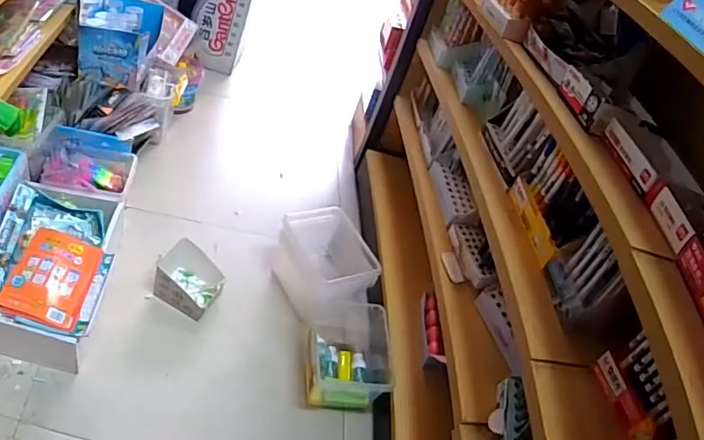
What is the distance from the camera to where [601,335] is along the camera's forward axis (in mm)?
697

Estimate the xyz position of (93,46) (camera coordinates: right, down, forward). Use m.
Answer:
(-0.663, -0.467, 1.258)

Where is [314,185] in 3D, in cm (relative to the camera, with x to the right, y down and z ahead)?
(-11.6, -10.7, 168.1)

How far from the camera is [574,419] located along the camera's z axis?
60.9cm

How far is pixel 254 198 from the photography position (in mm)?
1492

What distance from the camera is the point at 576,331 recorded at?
2.345 feet

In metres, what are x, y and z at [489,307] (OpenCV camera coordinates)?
(0.251, 0.152, 0.938)

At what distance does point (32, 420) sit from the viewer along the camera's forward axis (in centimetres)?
80.7

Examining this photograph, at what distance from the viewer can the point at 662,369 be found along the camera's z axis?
433 mm

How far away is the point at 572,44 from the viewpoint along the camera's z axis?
0.788 m

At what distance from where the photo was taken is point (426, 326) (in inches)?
44.54

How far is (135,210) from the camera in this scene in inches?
51.59
